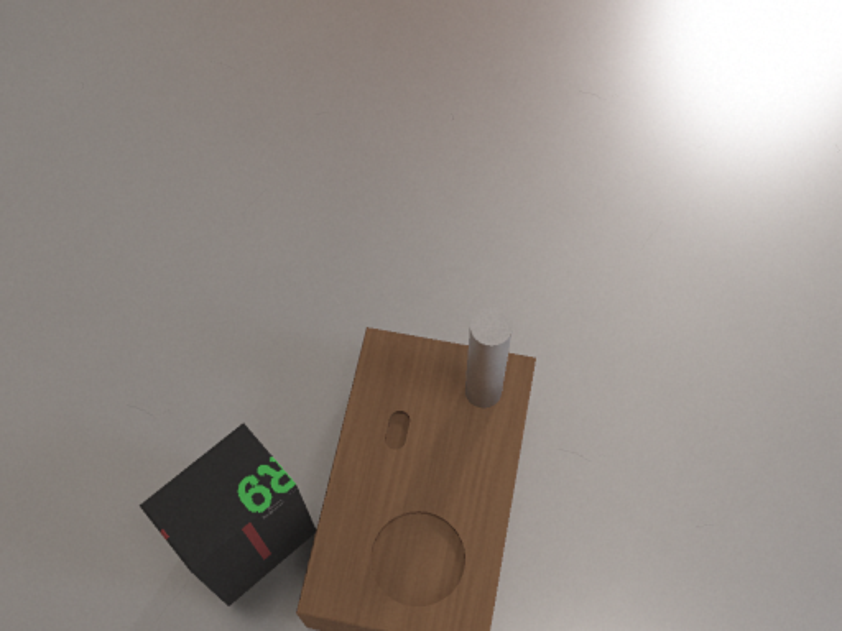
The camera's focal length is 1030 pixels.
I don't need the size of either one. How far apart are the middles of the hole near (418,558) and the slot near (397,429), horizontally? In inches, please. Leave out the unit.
1.7
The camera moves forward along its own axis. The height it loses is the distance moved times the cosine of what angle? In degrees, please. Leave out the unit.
25
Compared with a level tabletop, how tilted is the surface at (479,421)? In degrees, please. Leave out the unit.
0
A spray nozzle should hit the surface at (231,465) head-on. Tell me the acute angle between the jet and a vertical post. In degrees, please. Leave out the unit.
0
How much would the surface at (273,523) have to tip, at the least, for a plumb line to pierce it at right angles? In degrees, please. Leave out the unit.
90
